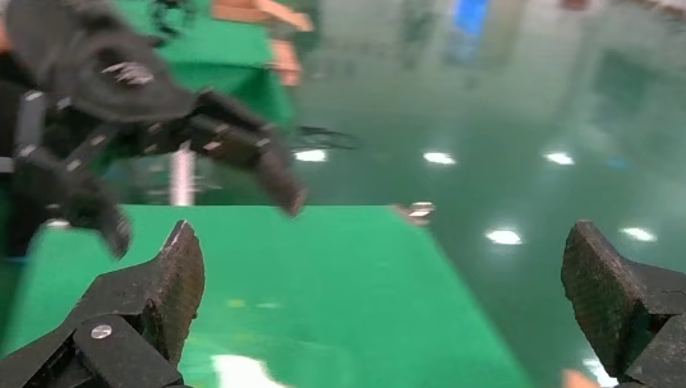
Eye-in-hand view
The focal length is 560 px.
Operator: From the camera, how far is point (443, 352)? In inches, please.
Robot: 29.2 inches
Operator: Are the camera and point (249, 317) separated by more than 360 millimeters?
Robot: yes
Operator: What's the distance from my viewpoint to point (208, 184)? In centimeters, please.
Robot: 226.3 centimeters
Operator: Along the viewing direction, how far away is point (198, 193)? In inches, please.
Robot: 86.8 inches
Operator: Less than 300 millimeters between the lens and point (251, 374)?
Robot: no
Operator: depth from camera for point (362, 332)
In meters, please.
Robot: 0.753 meters
